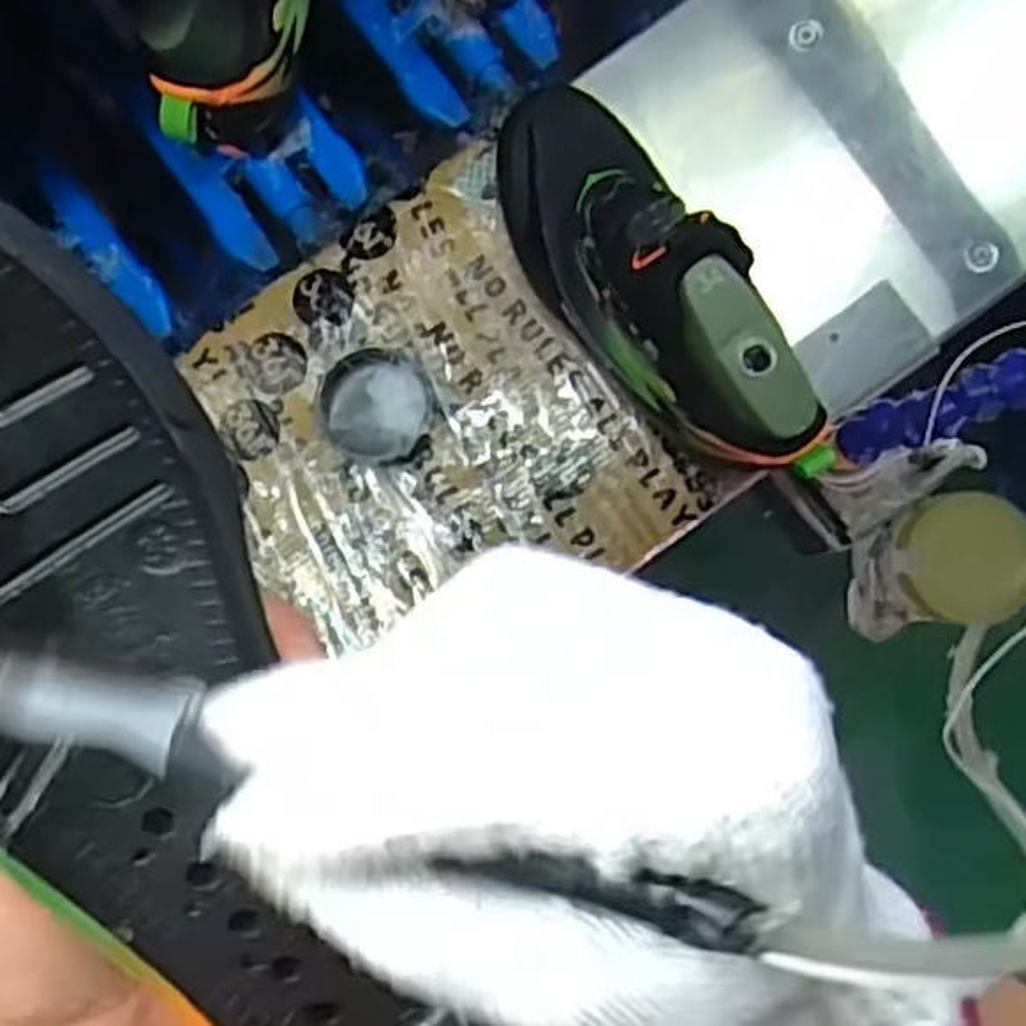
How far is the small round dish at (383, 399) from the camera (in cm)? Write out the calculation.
Edge pixels: (377, 349), (377, 465)
Physical size ~ 6.2 cm
Size in the image = 465 - 349 = 116 px
Focal length ~ 1060 px
Depth = focal length * physical size / size in the image = 1060 * 6.2 / 116 = 56.7 cm
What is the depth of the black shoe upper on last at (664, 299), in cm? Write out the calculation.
Edge pixels: (501, 126), (825, 449)
Physical size ~ 22.2 cm
Size in the image = sqrt((825 - 501)**2 + (449 - 126)**2) = 457 px
Depth = focal length * physical size / size in the image = 1060 * 22.2 / 457 = 51.5 cm
